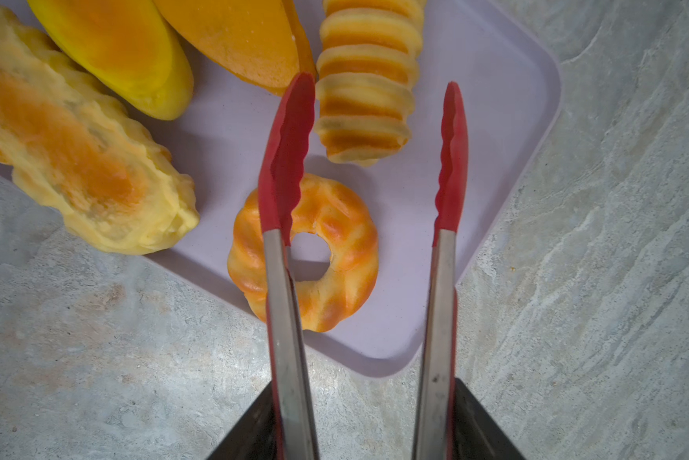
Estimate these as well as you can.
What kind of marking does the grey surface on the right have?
Pale diagonal streaks, like stone veining

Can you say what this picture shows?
Red-tipped tongs are held open over a pale purple tray of bread- and pastry-like items on a grey stone-look surface.

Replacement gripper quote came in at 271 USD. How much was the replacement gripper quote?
271 USD

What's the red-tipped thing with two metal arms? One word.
Tongs

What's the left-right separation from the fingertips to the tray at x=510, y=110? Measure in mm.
117 mm right

